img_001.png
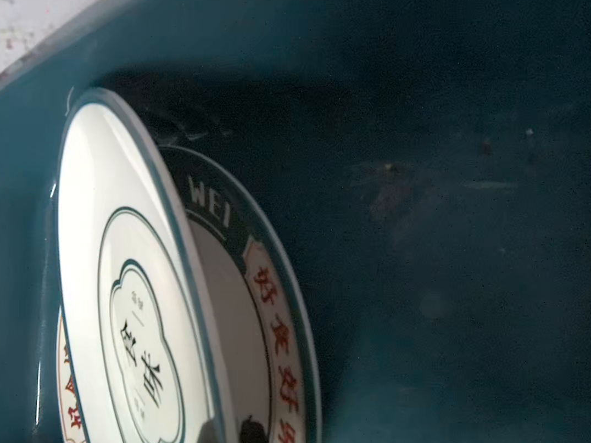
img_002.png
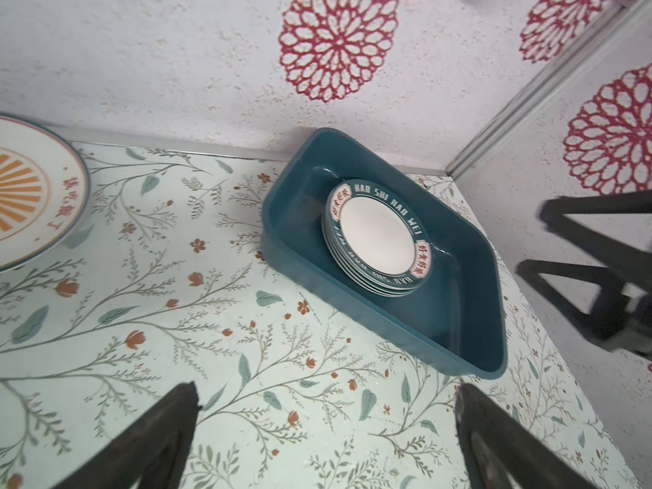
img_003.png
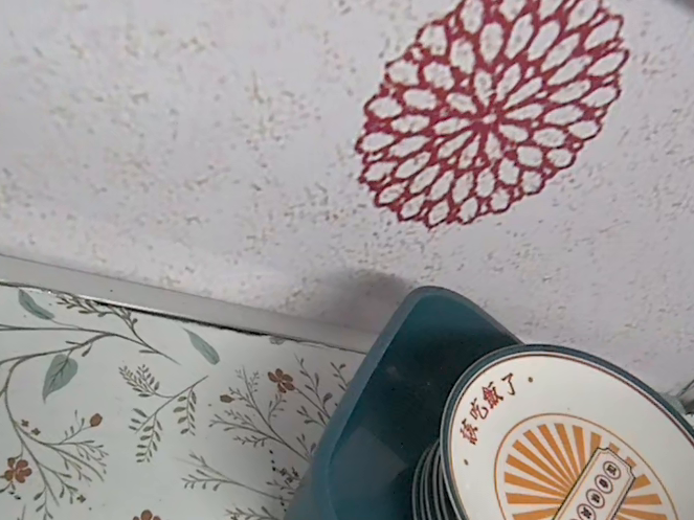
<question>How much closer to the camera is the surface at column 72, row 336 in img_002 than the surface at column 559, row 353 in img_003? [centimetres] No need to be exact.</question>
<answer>24 centimeters</answer>
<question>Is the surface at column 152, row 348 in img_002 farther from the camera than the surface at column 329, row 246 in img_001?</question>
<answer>yes</answer>
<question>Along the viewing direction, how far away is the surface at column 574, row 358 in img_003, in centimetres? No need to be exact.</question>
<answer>about 47 centimeters</answer>
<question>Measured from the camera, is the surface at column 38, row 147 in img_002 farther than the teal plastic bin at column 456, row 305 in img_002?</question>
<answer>no</answer>
